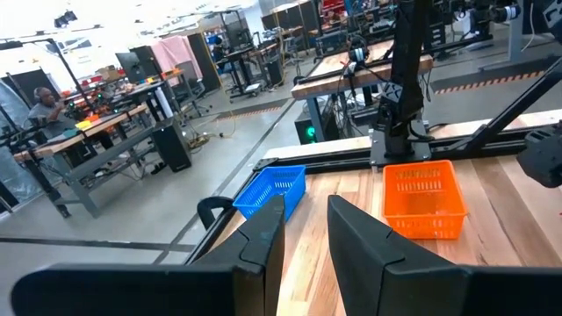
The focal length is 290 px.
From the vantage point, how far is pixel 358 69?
1.58 metres

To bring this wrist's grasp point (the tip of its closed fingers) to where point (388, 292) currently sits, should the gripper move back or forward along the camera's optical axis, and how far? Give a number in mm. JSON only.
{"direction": "back", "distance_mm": 52}

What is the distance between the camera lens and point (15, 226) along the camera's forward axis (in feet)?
11.42

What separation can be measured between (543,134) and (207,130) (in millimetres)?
4659

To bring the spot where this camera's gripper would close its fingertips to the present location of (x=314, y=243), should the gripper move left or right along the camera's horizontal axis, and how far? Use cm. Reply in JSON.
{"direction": "right", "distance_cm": 4.6}

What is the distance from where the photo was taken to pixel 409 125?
0.61 metres

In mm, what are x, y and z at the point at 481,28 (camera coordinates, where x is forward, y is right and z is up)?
(1411, 998, 662)

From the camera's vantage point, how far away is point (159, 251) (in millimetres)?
2137

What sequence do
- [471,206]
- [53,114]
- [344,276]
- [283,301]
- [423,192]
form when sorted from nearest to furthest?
[344,276] < [283,301] < [471,206] < [423,192] < [53,114]

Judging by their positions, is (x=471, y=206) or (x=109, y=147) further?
(x=109, y=147)

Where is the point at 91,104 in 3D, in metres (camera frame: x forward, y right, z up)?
(3.550, -2.406, 0.710)

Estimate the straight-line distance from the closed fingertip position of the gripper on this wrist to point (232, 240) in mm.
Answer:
47

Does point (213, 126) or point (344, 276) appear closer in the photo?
point (344, 276)

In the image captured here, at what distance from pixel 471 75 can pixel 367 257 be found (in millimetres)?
4095

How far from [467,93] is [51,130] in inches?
173.04

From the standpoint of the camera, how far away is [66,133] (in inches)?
116.72

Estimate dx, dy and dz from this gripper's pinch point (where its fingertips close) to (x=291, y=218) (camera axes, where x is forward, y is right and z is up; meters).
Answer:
(0.476, 0.007, -0.100)

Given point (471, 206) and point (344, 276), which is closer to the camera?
point (344, 276)

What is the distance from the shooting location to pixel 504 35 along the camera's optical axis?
369.5 centimetres

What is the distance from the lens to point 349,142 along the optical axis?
31.40 inches

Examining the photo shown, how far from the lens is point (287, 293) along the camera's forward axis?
422 mm

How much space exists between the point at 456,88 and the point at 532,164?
129.83 inches

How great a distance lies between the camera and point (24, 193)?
3.92 m

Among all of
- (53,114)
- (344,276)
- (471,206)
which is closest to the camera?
(344,276)

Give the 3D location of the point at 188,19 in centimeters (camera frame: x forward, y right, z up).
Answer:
(508.1, -169.8, 252.9)

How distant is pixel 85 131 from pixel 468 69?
4.45 meters

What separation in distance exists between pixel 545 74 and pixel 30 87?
459.7cm
